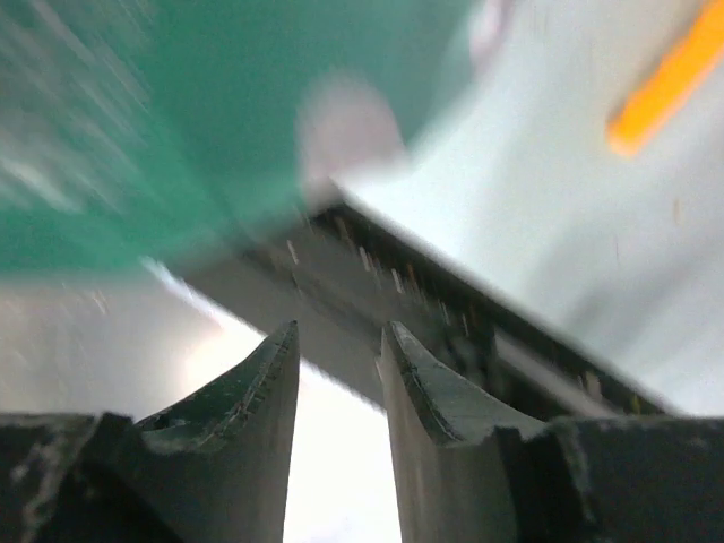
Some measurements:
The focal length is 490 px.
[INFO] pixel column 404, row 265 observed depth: 40.6 centimeters
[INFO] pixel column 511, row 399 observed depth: 41.4 centimeters
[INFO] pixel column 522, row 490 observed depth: 4.3 centimeters
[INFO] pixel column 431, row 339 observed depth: 41.7 centimeters
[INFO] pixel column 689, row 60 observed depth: 30.5 centimeters
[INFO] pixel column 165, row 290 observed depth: 44.4 centimeters
